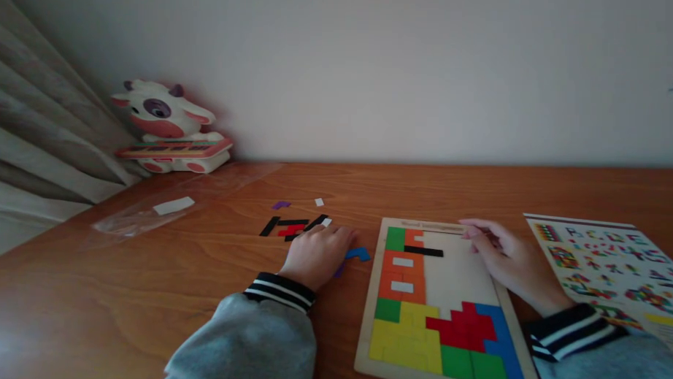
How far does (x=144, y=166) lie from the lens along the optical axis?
0.678m

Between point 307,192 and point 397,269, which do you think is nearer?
point 397,269

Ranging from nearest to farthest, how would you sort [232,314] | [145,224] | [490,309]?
1. [232,314]
2. [490,309]
3. [145,224]

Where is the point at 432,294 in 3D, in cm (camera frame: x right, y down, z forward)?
(12.8, 18.1, 30.5)

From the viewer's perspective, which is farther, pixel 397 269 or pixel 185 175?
pixel 185 175

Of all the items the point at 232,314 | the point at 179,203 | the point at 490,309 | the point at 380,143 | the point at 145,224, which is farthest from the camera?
the point at 380,143

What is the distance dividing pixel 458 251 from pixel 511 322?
0.118 meters

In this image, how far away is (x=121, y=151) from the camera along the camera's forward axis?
64.9 cm

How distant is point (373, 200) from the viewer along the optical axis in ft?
1.589

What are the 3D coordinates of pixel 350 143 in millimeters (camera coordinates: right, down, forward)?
(57, -247, 899)

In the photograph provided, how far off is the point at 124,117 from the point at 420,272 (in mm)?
897

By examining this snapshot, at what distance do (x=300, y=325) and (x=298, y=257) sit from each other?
0.090 m

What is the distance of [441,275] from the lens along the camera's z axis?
32.5 cm

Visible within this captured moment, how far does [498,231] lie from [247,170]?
623 millimetres

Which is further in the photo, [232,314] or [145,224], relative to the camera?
[145,224]

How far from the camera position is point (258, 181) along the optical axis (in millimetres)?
607

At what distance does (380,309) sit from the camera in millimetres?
297

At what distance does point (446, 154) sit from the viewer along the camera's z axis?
101.3cm

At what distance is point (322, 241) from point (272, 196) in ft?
0.888

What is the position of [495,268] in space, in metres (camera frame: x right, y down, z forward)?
(0.200, 0.130, 0.281)

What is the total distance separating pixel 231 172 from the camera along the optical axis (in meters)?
0.677

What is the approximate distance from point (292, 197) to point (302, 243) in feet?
0.749

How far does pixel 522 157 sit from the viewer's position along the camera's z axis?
1.033 meters
